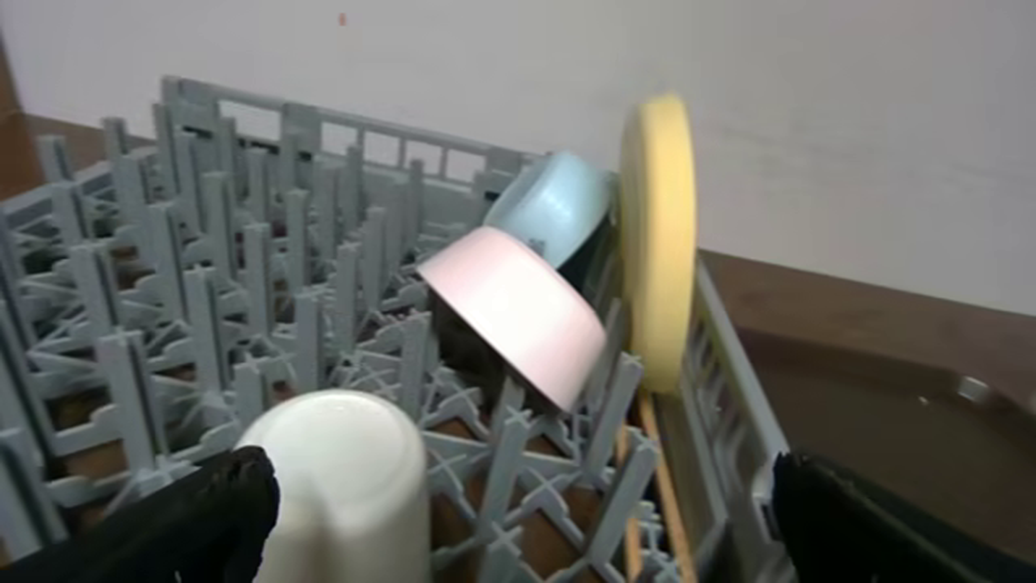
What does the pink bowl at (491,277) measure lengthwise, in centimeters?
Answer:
9.8
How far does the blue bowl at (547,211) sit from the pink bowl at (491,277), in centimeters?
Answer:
13.3
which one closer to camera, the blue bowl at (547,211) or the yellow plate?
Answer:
yellow plate
